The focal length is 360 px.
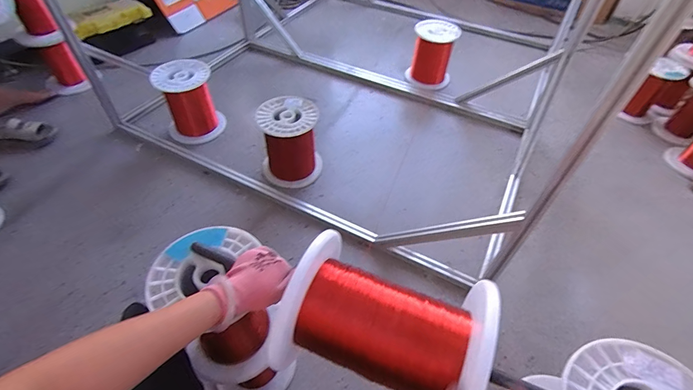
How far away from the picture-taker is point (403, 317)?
435mm

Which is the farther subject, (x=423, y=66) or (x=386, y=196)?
(x=423, y=66)

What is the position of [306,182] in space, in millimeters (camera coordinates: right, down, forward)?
(-142, -44, 1250)

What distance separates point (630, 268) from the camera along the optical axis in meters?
1.067

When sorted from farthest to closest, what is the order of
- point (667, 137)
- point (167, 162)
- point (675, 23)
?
point (667, 137)
point (167, 162)
point (675, 23)

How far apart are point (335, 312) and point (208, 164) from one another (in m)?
1.009

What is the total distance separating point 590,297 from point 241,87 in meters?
1.529

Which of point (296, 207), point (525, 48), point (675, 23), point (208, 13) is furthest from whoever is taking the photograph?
point (208, 13)

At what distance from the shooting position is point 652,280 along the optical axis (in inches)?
40.94

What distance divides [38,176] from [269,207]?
0.872 m

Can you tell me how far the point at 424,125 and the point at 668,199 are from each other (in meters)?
0.898

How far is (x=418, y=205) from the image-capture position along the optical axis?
1.212m

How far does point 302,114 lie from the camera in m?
1.132

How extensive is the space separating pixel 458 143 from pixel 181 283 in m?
1.190

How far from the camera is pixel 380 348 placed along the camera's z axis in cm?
42.9

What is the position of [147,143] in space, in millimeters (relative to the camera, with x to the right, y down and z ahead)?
(-757, -196, 1354)

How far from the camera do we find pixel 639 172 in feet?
4.397

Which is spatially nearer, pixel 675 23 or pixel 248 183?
pixel 675 23

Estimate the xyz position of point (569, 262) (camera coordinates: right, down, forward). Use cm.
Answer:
(68.1, 20.5, 108.7)

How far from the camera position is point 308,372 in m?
0.846

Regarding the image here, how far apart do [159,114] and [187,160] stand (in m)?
0.309

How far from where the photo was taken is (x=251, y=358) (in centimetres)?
64.6

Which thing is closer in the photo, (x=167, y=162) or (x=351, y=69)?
(x=167, y=162)
